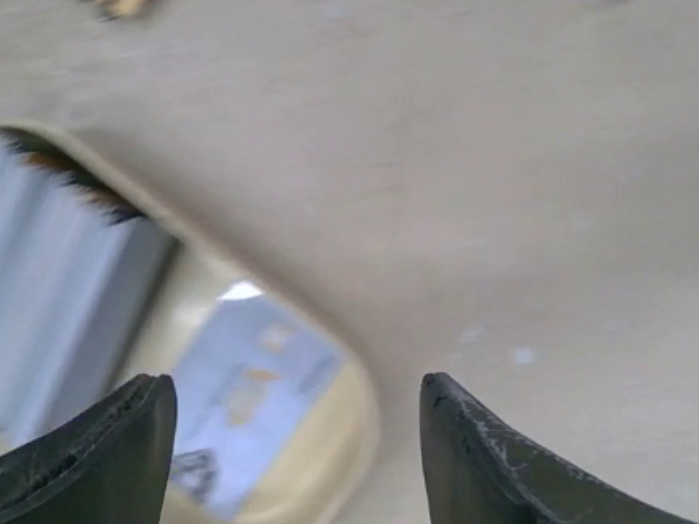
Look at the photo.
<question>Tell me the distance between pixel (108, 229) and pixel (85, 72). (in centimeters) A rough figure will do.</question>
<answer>9 cm</answer>
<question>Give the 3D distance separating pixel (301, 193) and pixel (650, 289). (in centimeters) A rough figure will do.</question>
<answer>14 cm</answer>
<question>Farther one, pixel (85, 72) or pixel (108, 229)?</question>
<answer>pixel (85, 72)</answer>
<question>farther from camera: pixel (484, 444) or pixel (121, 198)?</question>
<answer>pixel (121, 198)</answer>
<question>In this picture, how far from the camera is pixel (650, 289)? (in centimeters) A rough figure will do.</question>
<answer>27 cm</answer>
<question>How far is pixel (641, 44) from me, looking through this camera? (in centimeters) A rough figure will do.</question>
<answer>27 cm</answer>
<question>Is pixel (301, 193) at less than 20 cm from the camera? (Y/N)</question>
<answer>N</answer>
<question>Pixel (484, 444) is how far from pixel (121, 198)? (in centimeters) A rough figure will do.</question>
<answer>17 cm</answer>
